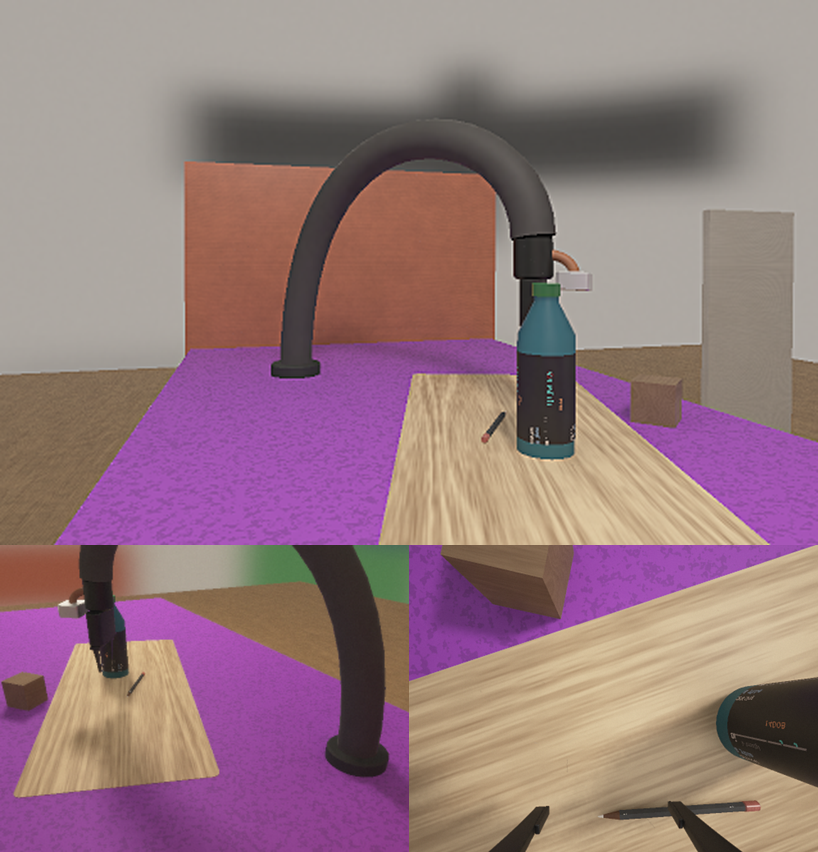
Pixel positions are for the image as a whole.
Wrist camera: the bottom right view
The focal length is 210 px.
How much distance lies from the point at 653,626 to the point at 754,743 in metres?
0.110

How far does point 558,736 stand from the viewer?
0.161 meters

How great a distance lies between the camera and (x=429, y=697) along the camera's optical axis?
0.156m

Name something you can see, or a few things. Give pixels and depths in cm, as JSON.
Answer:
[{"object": "cube", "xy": [513, 558], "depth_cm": 11.2}, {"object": "pencil", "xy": [695, 808], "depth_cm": 16.0}]

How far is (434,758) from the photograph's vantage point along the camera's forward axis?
154 mm

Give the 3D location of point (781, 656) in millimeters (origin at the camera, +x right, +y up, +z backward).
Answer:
(140, 34, -176)

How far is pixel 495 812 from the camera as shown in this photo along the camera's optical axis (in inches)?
6.13

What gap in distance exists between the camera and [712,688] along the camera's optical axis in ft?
0.561

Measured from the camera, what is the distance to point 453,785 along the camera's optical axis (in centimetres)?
15.4

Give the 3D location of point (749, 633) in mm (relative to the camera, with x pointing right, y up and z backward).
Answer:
(112, 52, -175)

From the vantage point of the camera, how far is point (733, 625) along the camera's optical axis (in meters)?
0.174

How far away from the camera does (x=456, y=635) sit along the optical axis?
0.160 m

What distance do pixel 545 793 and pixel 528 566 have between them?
153 mm
